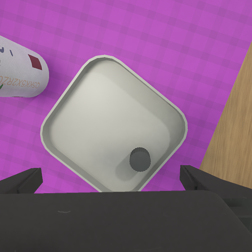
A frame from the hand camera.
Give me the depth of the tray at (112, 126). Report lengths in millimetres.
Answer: 207
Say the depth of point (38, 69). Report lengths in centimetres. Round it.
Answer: 18
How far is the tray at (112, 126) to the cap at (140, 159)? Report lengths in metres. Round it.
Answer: 0.05
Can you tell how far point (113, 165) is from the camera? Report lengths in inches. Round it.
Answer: 8
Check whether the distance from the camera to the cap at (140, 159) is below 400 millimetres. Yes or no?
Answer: yes
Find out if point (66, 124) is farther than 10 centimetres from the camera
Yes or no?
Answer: yes
